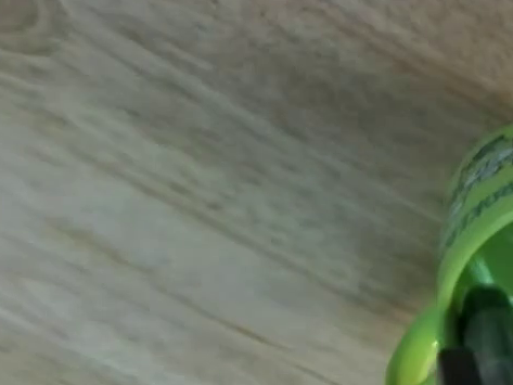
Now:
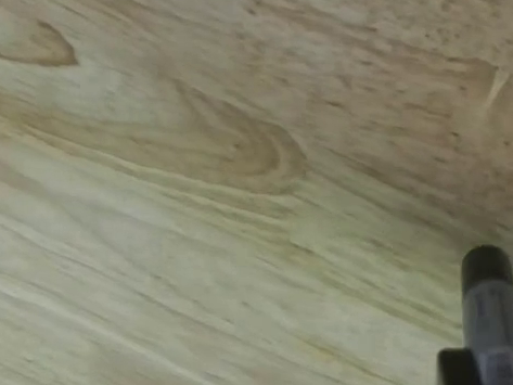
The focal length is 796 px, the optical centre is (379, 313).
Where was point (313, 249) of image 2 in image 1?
[68, 119]
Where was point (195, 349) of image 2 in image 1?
out of view
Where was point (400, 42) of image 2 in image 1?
out of view
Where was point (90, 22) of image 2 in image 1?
out of view
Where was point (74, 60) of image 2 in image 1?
out of view
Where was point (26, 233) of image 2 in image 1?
out of view
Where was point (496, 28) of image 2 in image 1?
out of view
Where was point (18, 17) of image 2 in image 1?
out of view
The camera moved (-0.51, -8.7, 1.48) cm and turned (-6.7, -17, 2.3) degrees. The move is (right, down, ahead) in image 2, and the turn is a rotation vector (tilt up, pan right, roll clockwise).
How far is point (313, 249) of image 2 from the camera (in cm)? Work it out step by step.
Match in image 1: (68, 119)
Lens distortion: small
Corrected for the turn = (68, 119) rotated by (6.7, 17, -2.3) degrees = (304, 41)
Disparity in y = 41 - 249 = -208 px
Pixels from centre = 41 - 313 = -272 px
Depth = (focal length * move down - pixels from centre * move ahead) / disparity = (796 * (-8.7) - (-272) * 1.48) / (-208) = (-6925.2 - (-402.56)) / (-208) = -6522.64 / (-208) = 31.4 cm
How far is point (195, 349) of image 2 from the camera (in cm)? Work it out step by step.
Match in image 1: out of view, so can't triangulate
Depth ~ 36.8 cm
